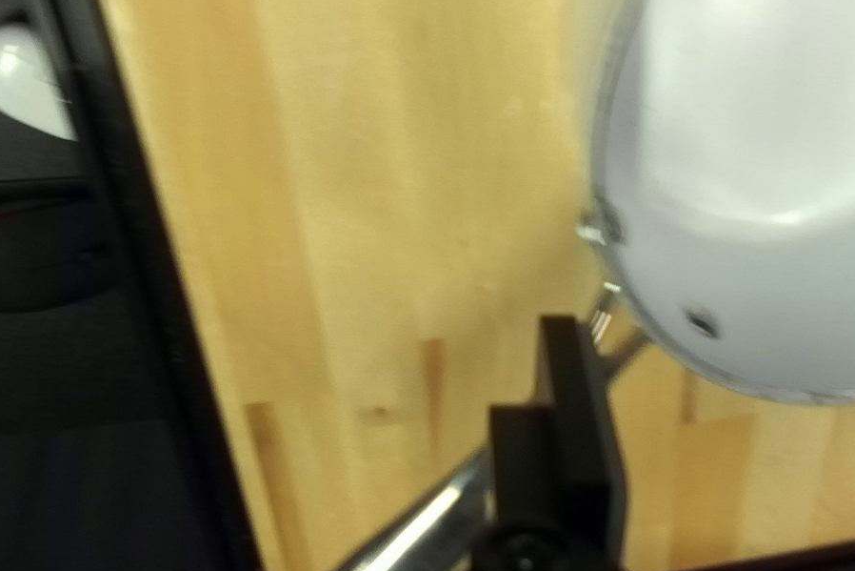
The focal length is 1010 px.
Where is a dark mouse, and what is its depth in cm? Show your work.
Location: (25, 250)
Edge pixels: (14, 201), (35, 310)
Apparent span = √((35 - 14)² + (310 - 201)²) = 111 px
Actual span ≈ 6.2 cm
Depth = focal length · actual span / apparent span = 1010 · 6.2 / 111 = 56.4 cm
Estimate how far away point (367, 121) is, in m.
0.327
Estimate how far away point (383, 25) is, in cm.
31.0
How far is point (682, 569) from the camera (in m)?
0.484
